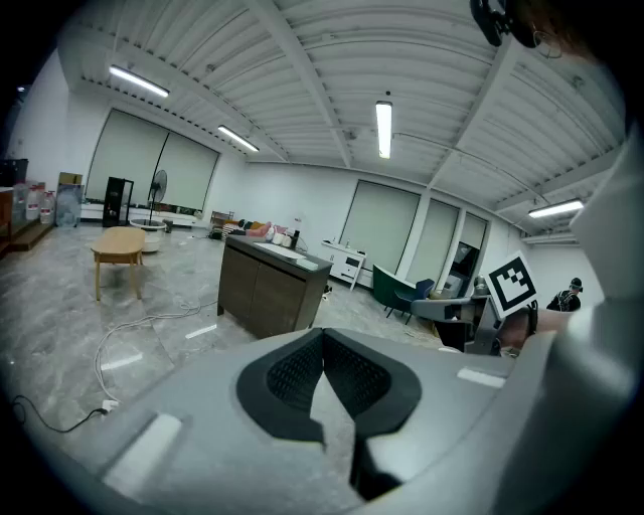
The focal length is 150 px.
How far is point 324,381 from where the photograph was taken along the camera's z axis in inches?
36.28

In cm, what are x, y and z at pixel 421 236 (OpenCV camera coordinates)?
(240.4, -45.9, 327.5)

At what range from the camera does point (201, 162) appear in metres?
3.457

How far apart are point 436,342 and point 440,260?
2.122 metres

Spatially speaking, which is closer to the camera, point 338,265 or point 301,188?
point 338,265

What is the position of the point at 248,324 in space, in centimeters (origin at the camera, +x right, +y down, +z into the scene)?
(-58.6, 54.8, 107.9)

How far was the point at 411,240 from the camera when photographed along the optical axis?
10.765 ft

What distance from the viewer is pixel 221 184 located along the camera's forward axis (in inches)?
169.49

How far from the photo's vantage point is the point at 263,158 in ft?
14.305

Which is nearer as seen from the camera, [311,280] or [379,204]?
[311,280]

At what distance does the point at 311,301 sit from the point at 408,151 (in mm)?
3145

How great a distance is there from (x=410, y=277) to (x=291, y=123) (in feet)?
14.184

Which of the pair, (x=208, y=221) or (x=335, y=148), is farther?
(x=208, y=221)

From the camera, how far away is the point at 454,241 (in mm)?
2909

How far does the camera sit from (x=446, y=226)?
120.44 inches

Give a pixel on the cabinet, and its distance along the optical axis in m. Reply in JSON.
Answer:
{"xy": [269, 286], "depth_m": 0.978}

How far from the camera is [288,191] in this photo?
4.245 m

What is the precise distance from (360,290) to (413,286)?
1169 millimetres
